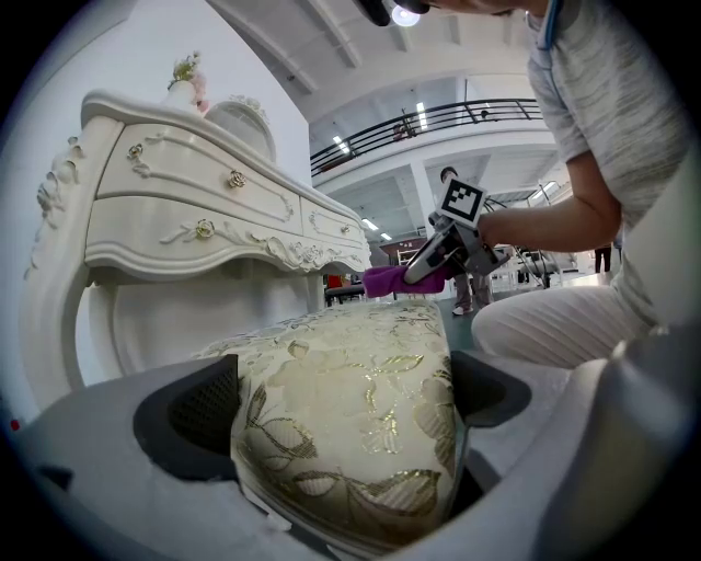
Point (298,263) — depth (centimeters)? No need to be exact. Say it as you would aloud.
Thirty-eight centimetres

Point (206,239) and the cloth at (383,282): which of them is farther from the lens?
The cloth at (383,282)

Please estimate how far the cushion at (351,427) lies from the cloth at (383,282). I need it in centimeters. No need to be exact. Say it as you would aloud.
Twenty-five centimetres

